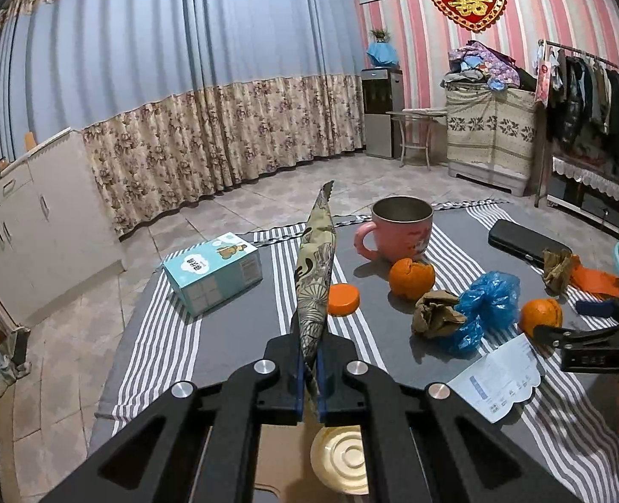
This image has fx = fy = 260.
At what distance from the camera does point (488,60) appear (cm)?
127.1

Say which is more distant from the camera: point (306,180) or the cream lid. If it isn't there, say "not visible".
point (306,180)

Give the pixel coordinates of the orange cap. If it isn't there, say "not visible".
(344,299)

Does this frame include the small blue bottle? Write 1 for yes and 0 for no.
0

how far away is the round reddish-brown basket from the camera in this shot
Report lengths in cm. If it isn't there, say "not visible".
not visible

